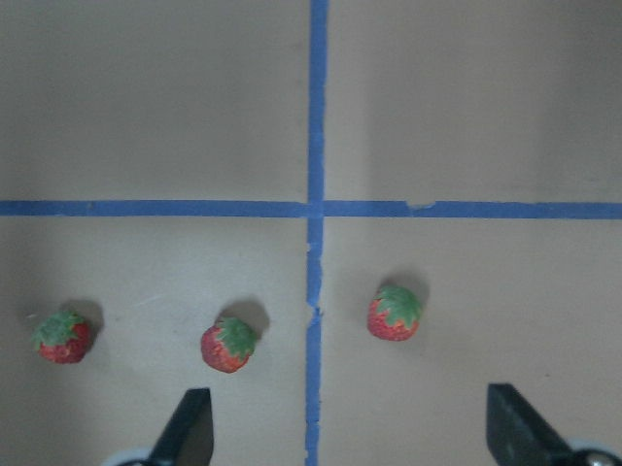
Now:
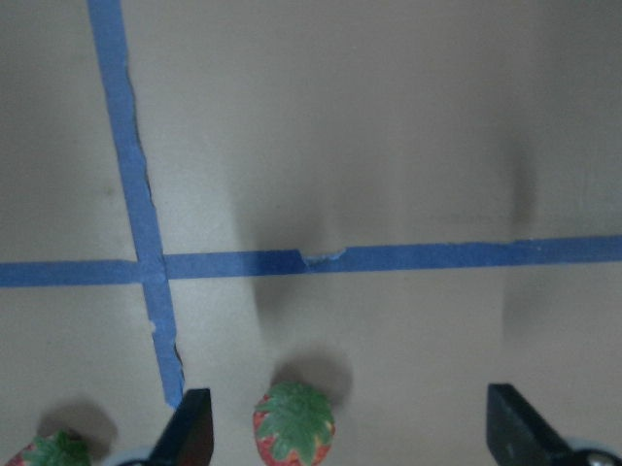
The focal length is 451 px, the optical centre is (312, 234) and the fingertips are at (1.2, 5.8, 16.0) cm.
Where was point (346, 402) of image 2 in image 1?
[424, 306]
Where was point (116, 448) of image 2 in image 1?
[266, 334]
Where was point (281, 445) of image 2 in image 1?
[392, 316]
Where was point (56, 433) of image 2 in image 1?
[234, 317]
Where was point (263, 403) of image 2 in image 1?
[378, 295]
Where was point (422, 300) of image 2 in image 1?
[479, 239]
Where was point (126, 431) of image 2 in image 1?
[276, 322]
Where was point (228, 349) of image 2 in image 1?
[354, 265]
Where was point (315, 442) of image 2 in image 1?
[412, 317]
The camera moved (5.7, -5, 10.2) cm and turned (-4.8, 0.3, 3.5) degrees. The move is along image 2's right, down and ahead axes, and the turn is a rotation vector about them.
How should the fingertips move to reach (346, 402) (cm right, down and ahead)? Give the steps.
Same point in image 1: (424, 306)
Lens distortion: small
Corrected for the turn = (424, 306) rotated by (4.8, -0.3, -3.5) degrees = (423, 261)
Parallax in y = 261 - 402 = -141 px
Pixels from centre = 261 - 234 = 27 px
Depth = (focal length * move down - pixels from centre * move ahead) / parallax = (451 * (-5) - 27 * 10.2) / (-141) = (-2255 - 275.4) / (-141) = -2530.4 / (-141) = 17.9 cm
Right of the camera = (x - centre x) * depth / focal length = (346 - 312) * 17.9 / 451 = 1.3 cm
Down from the camera = (y - centre y) * depth / focal length = (402 - 234) * 17.9 / 451 = 6.7 cm
Offset = (right, down, depth) - fingertips = (1.3, 6.7, 17.9) - (1.2, 5.8, 16.0) = (0.1, 0.9, 1.9) cm
Is that point where the fingertips would close? no
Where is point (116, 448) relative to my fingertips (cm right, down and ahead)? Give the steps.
Same point in image 1: (266, 334)
Lens distortion: small
Corrected for the turn = (266, 334) rotated by (4.8, -0.3, -3.5) degrees = (269, 298)
Parallax in x = 269 - 116 = 153 px
Pixels from centre = 269 - 312 = -43 px
Depth = (focal length * move right - pixels from centre * move ahead) / parallax = (451 * 5.7 - (-43) * 10.2) / 153 = (2570.7 - (-438.6)) / 153 = 3009.3 / 153 = 19.7 cm
Right of the camera = (x - centre x) * depth / focal length = (116 - 312) * 19.7 / 451 = -8.6 cm
Down from the camera = (y - centre y) * depth / focal length = (448 - 234) * 19.7 / 451 = 9.3 cm
Offset = (right, down, depth) - fingertips = (-8.6, 9.3, 19.7) - (1.2, 5.8, 16.0) = (-9.8, 3.5, 3.7) cm
Is that point where the fingertips would close? no
